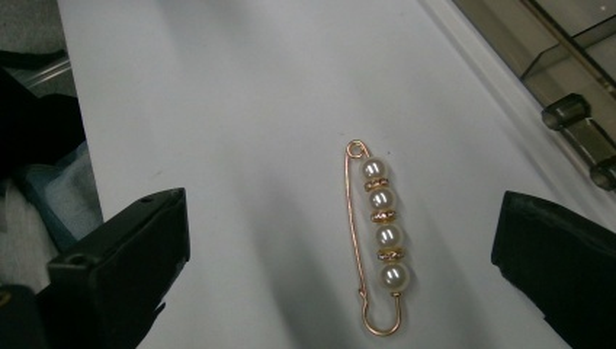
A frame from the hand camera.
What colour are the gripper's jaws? Black
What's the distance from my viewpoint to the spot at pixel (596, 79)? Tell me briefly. About 4.0 inches.
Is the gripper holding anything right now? No, its jaws are open and not holding anything.
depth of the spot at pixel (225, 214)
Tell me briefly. Close to 5.5 inches.
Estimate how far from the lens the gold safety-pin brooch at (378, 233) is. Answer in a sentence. The camera is 4.7 inches from the gold safety-pin brooch at (378, 233).
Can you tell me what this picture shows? A gold-coloured safety pin decorated with pearl-like beads lies on a pale surface between the open black jaws of a gripper.
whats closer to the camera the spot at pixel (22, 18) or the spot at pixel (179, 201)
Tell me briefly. Should be the spot at pixel (179, 201).
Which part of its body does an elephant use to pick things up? An elephant uses its trunk to pick things up.
